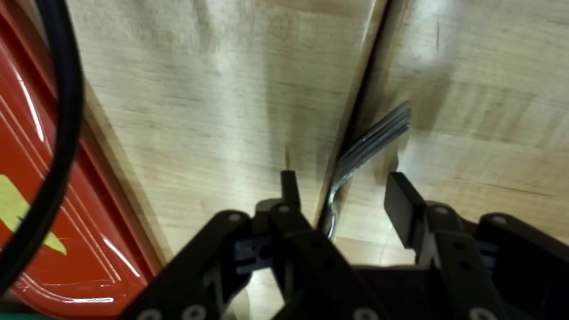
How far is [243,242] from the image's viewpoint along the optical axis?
0.368 ft

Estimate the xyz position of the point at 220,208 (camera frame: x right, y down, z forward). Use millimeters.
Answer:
(-39, 29, 199)

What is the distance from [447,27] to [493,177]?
0.294 feet

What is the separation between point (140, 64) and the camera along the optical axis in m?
0.151

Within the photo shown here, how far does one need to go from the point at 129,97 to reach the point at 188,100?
2.9 cm

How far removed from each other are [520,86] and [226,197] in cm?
15.9

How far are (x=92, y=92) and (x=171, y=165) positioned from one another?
2.05 inches

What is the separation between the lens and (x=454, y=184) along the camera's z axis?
0.183m

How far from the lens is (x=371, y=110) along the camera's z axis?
6.27 inches

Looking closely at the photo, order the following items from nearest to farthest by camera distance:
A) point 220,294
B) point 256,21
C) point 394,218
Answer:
point 220,294, point 256,21, point 394,218

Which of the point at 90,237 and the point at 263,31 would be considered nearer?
the point at 263,31

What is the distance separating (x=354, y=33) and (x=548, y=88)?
0.094 m

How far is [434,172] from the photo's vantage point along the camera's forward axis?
0.178 meters

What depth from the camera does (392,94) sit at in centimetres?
15.4

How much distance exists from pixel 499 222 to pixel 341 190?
0.271 feet

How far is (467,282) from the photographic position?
8.1 centimetres

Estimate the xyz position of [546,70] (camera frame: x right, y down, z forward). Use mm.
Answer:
(116, -40, 145)

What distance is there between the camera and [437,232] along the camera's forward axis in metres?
0.105

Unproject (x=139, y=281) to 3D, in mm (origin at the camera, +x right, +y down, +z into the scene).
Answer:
(-101, 83, 226)

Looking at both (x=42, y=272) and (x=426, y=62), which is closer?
(x=426, y=62)

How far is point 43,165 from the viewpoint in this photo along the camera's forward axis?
0.167 m

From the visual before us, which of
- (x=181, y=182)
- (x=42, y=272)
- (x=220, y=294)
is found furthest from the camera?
(x=42, y=272)

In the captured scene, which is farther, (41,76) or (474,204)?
(474,204)
